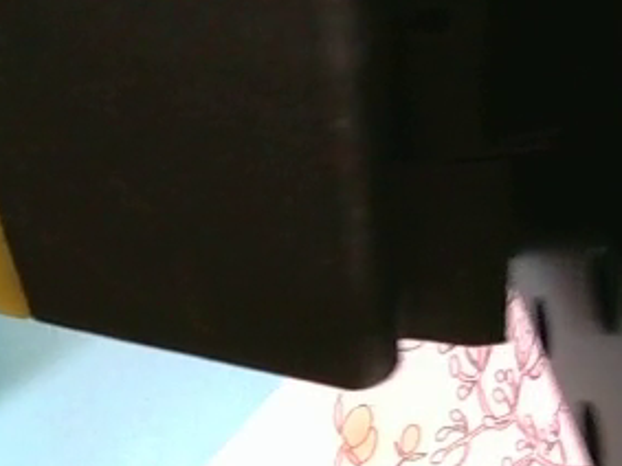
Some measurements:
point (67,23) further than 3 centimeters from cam yes
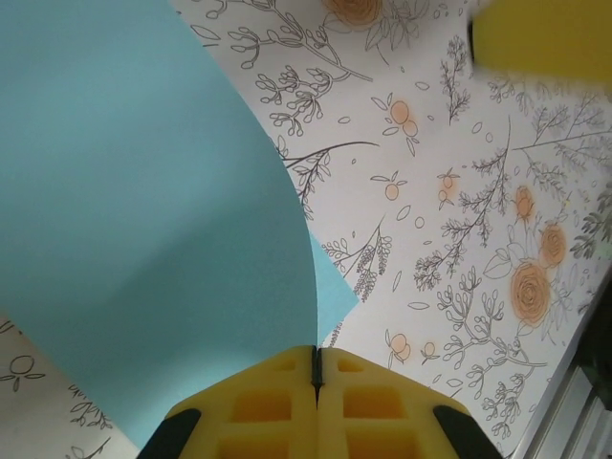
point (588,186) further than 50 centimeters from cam no
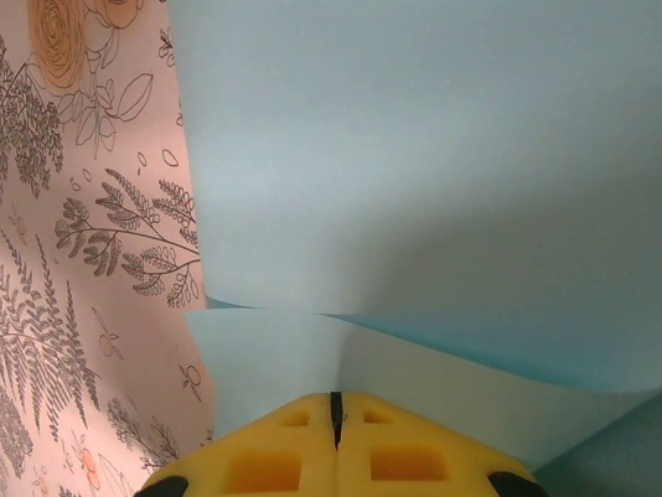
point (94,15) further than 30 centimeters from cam no
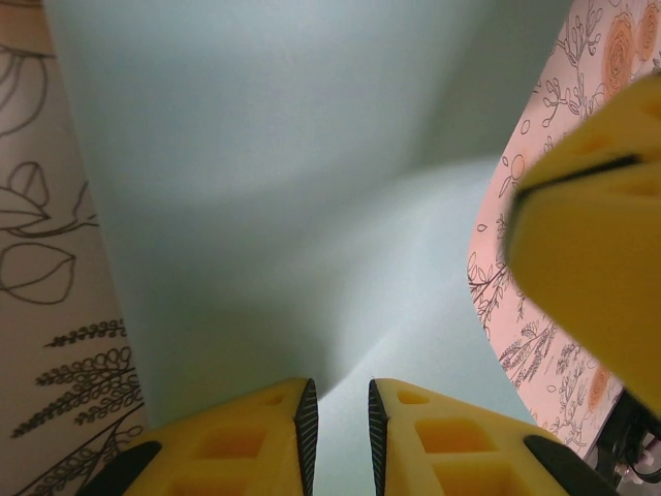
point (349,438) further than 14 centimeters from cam no
